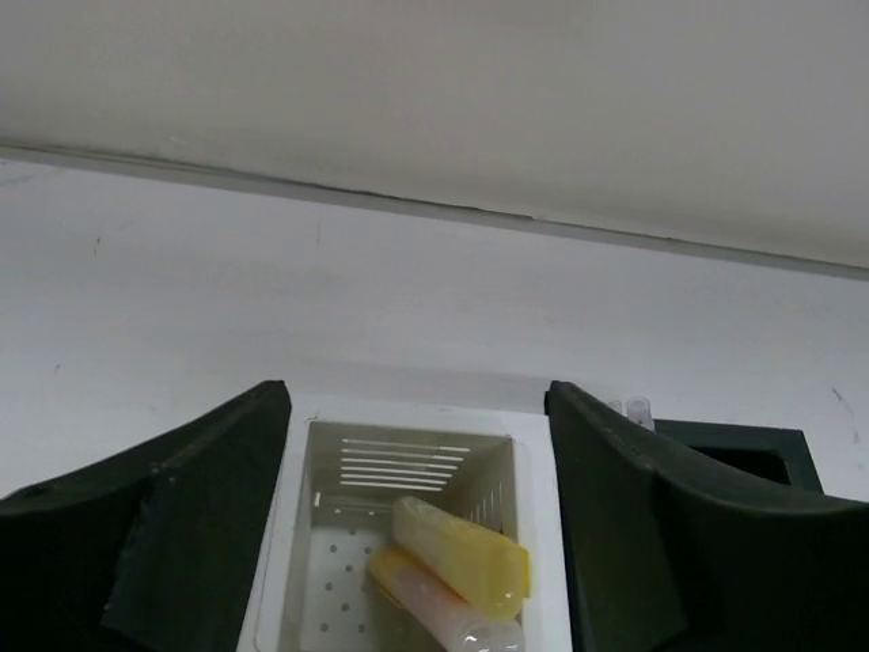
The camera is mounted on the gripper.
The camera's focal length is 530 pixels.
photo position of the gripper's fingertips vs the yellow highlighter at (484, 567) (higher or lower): Higher.
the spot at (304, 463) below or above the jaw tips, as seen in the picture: Below.
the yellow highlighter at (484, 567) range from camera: 163 mm.
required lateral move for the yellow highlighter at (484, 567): Right.
